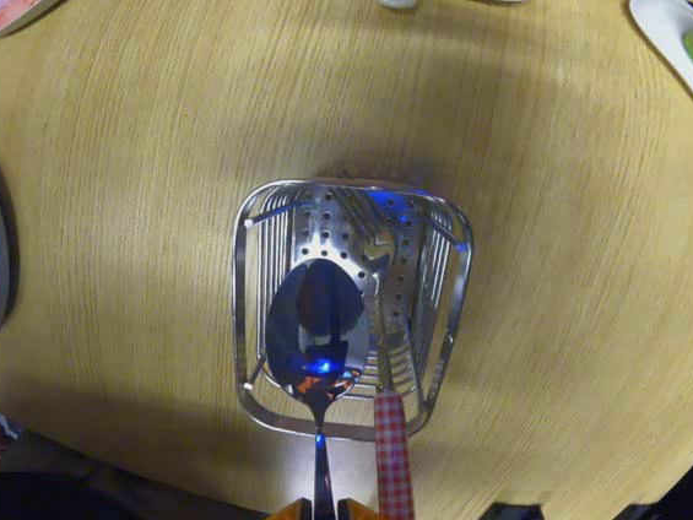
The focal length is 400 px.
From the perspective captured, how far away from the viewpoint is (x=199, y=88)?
0.21 metres

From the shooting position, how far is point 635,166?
19.2 centimetres

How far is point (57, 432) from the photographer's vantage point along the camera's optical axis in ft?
0.98

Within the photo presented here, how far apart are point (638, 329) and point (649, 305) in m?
0.02

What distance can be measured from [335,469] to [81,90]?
37.5 cm

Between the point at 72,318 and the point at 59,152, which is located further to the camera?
the point at 72,318

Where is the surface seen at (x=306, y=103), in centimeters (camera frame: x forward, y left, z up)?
(20.6, 2.0, 10.0)

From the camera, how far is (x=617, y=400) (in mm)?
227

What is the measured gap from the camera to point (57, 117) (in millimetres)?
219

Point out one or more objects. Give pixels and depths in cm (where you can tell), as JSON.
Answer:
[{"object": "wooden tabletop", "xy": [610, 287], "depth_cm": 21.1}, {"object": "wire cutlery holder", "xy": [411, 275]}]

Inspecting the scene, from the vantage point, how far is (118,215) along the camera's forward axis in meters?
0.23

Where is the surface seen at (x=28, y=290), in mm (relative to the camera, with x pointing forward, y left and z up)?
(256, 259, -12)

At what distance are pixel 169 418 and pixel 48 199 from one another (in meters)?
0.22

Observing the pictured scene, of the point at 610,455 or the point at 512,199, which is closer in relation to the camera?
the point at 512,199

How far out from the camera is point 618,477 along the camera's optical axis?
24.2cm

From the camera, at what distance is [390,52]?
19.5cm

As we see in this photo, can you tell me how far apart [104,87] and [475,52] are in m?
0.23

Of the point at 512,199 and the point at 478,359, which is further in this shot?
the point at 478,359
